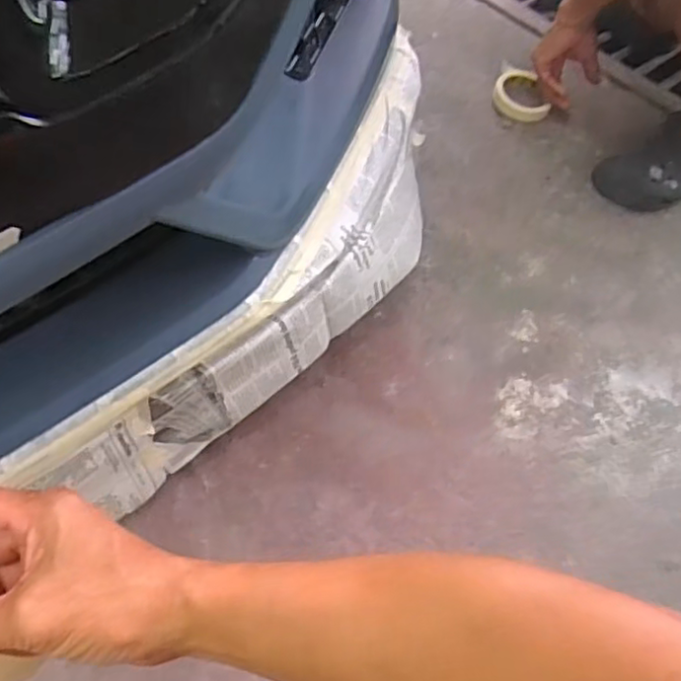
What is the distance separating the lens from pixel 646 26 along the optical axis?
3.713ft

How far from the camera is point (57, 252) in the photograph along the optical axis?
0.392m

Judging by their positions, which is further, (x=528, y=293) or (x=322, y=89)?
(x=528, y=293)

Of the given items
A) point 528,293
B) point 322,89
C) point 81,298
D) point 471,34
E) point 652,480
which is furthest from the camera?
point 471,34

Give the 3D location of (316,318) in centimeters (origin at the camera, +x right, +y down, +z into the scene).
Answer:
(-2.4, -2.2, 65.6)

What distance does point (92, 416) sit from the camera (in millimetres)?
517

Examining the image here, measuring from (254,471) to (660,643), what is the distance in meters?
0.509

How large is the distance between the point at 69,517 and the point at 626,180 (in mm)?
851

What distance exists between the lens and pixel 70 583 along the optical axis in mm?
299

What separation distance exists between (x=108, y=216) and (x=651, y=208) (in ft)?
2.570

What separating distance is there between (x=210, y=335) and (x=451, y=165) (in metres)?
0.549

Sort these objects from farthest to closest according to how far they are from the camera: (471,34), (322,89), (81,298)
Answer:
(471,34) → (322,89) → (81,298)

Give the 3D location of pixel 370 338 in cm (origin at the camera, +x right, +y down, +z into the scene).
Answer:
(3.7, -0.3, 80.4)

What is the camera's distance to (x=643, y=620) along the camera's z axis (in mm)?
258

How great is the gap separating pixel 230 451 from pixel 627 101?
85.4cm

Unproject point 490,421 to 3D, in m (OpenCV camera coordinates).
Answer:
(0.172, 0.094, 0.752)

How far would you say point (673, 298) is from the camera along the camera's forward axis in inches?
33.90

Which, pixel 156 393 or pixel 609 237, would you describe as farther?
pixel 609 237

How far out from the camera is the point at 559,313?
835 mm

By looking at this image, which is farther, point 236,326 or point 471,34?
point 471,34

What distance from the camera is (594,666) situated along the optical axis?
24.7cm

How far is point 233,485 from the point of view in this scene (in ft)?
2.281

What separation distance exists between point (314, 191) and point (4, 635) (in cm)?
45.9
